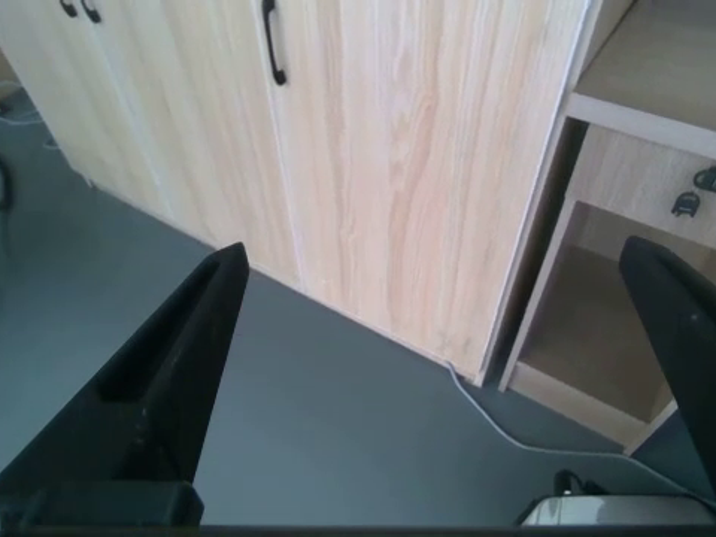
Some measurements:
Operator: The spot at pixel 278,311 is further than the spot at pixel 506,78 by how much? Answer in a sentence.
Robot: The range offset of the spot at pixel 278,311 beyond the spot at pixel 506,78 is 697 millimetres.
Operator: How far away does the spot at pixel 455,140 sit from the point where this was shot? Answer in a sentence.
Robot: The spot at pixel 455,140 is at a depth of 659 millimetres.
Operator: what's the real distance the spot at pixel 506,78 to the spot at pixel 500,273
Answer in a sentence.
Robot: The spot at pixel 506,78 and the spot at pixel 500,273 sit about 321 millimetres from each other.
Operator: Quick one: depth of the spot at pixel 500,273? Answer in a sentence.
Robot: The camera sees the spot at pixel 500,273 at a depth of 777 millimetres.
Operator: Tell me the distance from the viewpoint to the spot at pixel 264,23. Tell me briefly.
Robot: The depth of the spot at pixel 264,23 is 694 millimetres.
